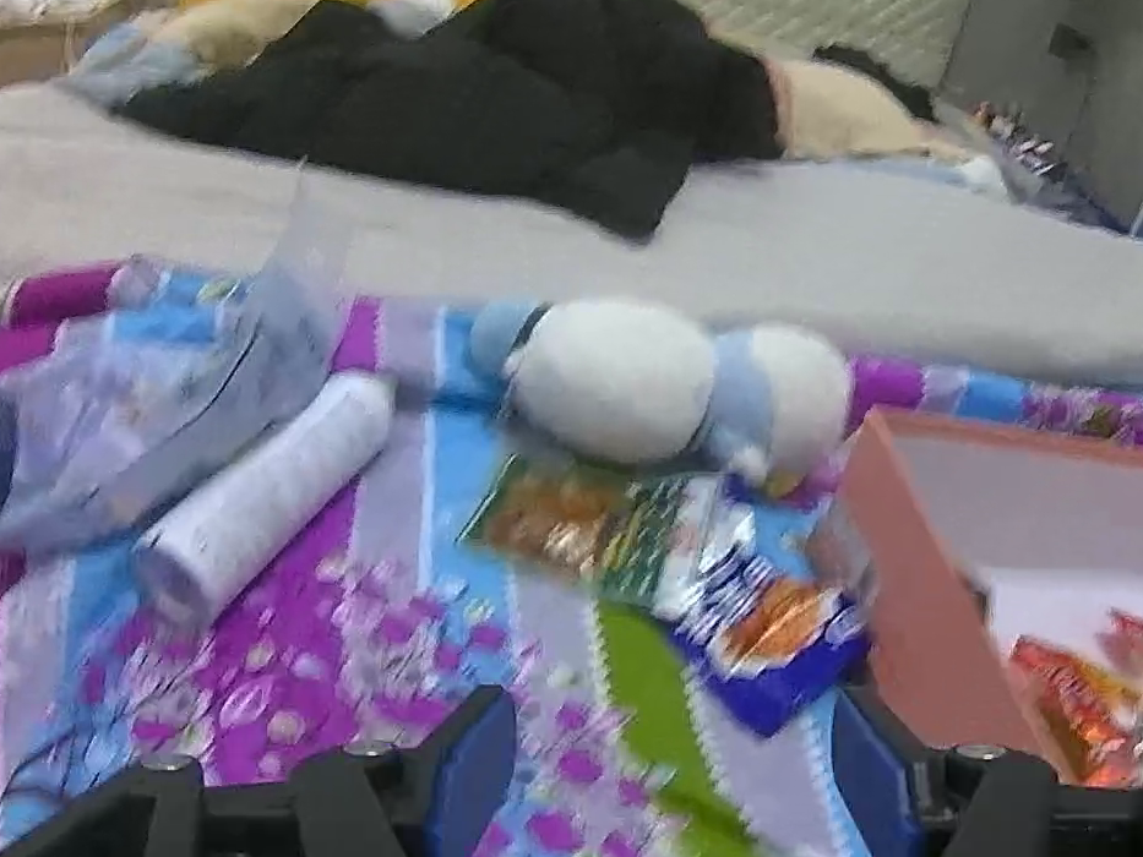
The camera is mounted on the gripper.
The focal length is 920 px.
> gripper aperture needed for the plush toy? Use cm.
10.6 centimeters
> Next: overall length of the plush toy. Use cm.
26.5 centimeters
